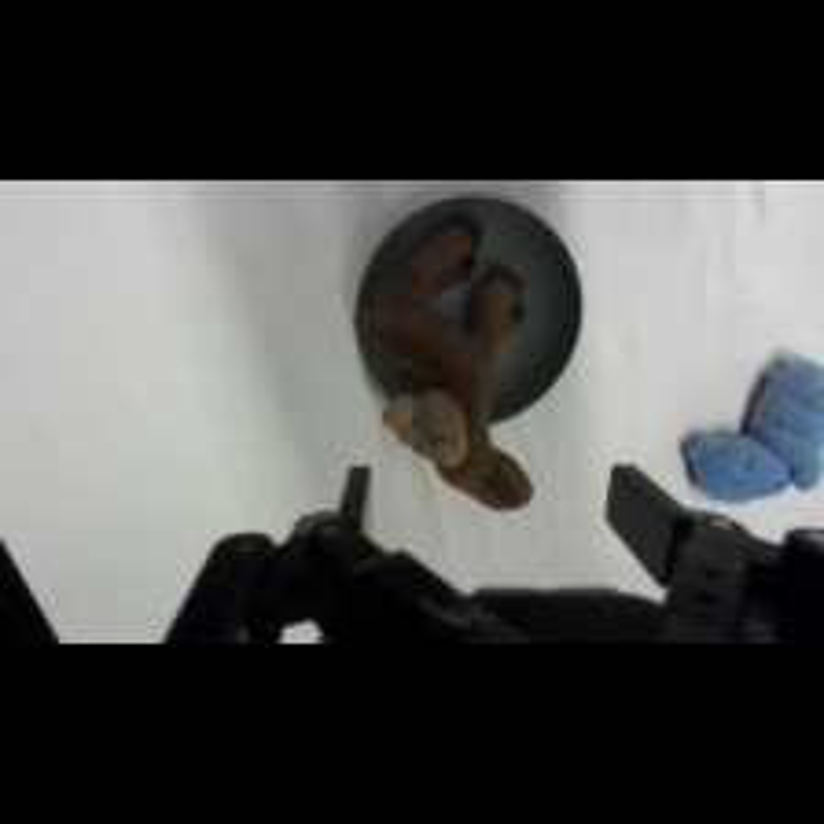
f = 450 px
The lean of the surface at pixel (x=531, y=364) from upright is 25 degrees.
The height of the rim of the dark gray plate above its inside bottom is 5.2 cm.
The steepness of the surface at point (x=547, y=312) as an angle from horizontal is 60 degrees.
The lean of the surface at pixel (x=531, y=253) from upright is 27 degrees.
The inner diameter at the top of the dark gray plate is 15.9 cm.
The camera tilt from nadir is 15 degrees.
